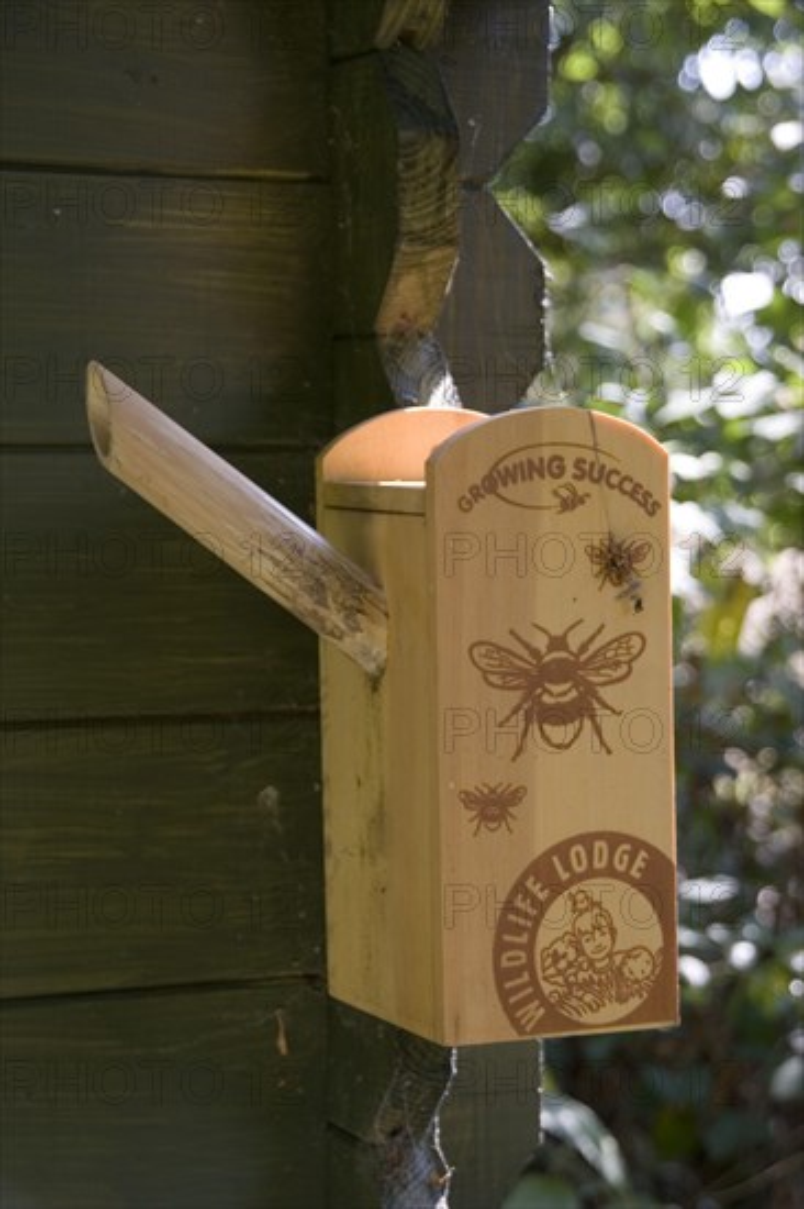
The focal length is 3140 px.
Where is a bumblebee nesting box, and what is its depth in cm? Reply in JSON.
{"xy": [471, 702], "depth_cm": 139.6}
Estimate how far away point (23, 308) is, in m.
1.518
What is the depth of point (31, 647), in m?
1.522
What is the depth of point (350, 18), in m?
1.551
